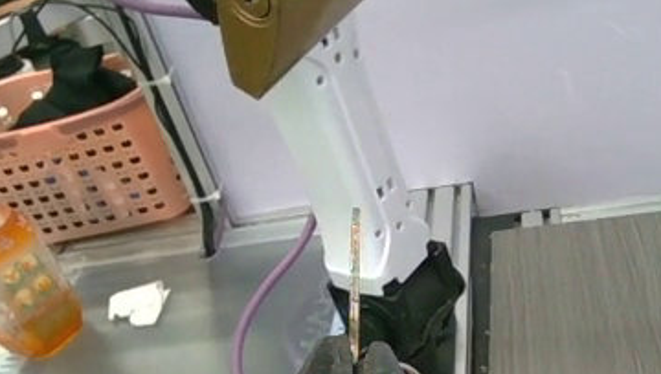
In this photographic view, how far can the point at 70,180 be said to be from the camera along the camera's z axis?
95.3cm

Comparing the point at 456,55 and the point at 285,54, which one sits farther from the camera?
the point at 456,55

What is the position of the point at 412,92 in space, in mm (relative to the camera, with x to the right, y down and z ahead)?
(86, -97, 836)

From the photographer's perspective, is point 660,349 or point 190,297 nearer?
point 660,349

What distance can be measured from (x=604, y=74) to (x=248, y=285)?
42.1 centimetres

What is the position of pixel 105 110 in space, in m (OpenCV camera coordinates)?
(-0.244, -0.081, 0.891)

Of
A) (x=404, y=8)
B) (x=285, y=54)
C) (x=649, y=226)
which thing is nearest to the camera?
(x=285, y=54)

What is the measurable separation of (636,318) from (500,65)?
0.959 ft

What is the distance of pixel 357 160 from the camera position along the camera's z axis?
0.492 meters

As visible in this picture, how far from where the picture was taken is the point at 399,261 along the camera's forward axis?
0.532 m

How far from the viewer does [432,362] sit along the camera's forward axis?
23.78 inches

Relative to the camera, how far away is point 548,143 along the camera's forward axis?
842mm

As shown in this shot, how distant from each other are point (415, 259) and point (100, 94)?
1.805 feet

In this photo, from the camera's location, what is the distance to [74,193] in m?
0.966

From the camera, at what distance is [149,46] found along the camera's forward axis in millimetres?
835

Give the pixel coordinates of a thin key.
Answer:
[355, 275]

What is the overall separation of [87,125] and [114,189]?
0.091 meters

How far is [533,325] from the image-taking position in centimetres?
67.3
